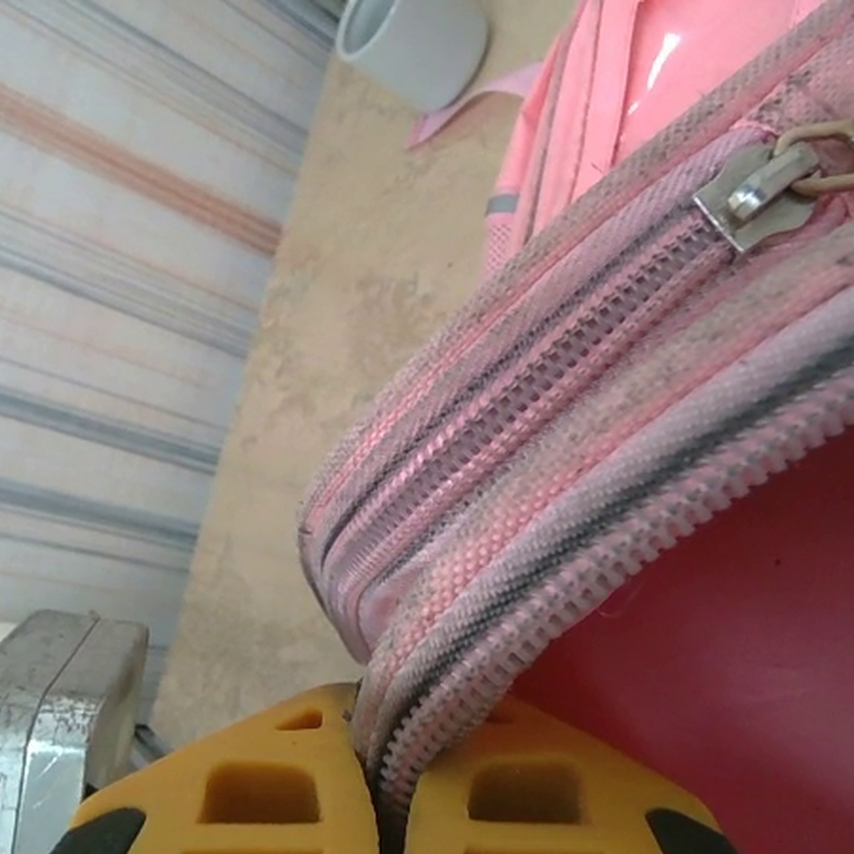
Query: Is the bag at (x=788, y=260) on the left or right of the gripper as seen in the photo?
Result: right
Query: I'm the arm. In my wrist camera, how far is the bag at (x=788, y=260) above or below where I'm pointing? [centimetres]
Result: up by 5.8 centimetres
